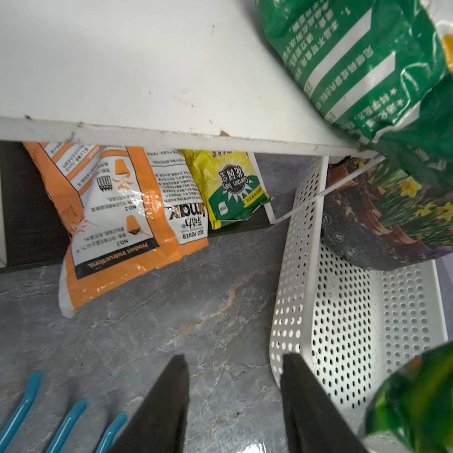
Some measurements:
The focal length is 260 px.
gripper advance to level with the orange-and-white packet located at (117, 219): 107 mm
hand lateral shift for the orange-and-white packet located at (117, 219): 84 mm left
